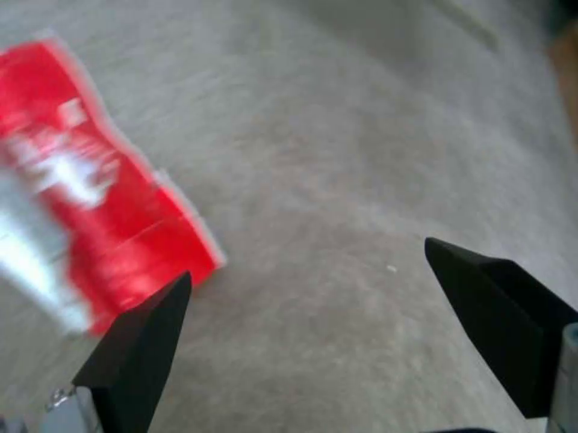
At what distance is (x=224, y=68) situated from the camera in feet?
0.822

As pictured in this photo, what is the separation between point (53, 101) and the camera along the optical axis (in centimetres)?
16.5

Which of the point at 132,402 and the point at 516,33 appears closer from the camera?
the point at 132,402

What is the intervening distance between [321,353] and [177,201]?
0.131 meters

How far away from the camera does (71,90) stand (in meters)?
0.175

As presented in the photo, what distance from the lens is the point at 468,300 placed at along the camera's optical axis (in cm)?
10.1

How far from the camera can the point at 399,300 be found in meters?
0.269

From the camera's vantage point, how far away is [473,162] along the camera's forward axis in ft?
1.291

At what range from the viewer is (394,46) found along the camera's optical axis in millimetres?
382

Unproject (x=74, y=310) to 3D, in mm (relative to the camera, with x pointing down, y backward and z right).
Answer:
(37, -148, -109)

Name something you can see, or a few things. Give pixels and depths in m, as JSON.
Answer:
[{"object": "red wrapper", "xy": [90, 198], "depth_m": 0.154}]

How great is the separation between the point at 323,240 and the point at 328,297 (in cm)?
3.6

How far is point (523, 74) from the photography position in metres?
0.563

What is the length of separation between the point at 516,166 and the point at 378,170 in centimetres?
29.1

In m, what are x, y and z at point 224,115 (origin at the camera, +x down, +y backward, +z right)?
(-0.059, -0.238, -0.052)

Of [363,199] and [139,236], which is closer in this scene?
[139,236]

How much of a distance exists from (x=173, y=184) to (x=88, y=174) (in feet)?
0.176
